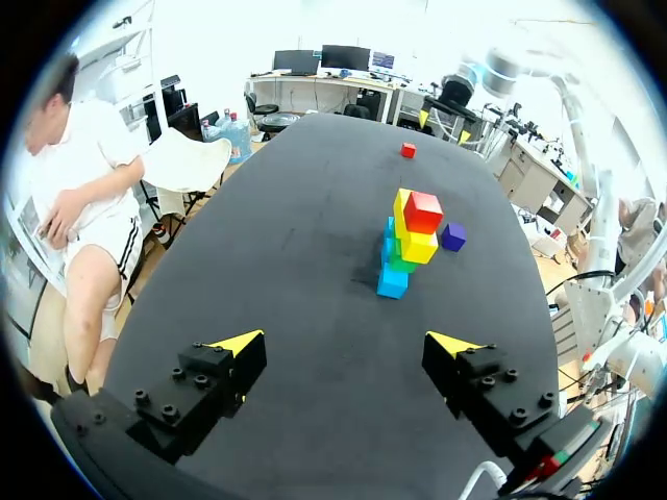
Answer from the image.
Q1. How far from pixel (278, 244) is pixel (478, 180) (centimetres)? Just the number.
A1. 57.5

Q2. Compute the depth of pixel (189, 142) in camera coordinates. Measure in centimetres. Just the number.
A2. 100.1

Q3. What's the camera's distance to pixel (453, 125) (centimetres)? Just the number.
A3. 218.9

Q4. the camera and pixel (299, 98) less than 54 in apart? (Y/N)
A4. N

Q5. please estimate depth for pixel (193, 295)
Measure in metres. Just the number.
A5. 0.235

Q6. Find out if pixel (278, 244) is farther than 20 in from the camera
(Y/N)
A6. N

